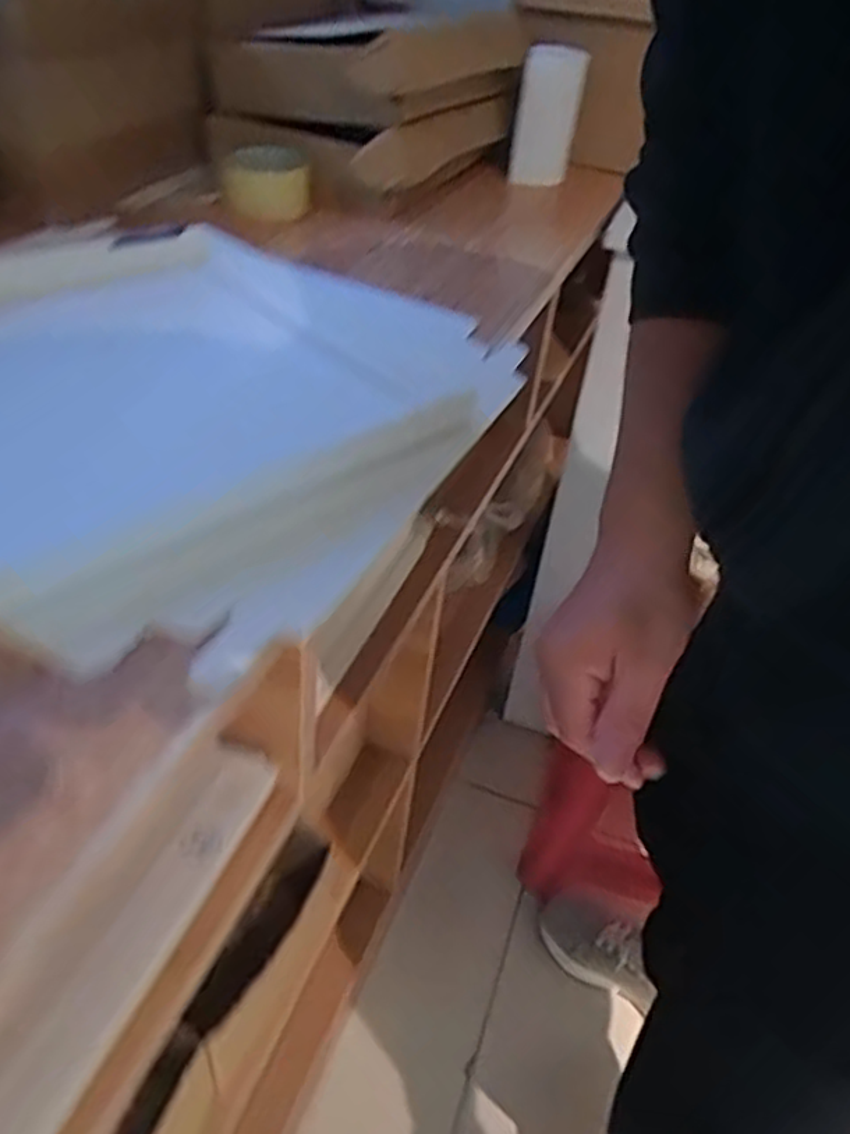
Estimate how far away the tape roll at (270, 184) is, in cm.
85.8
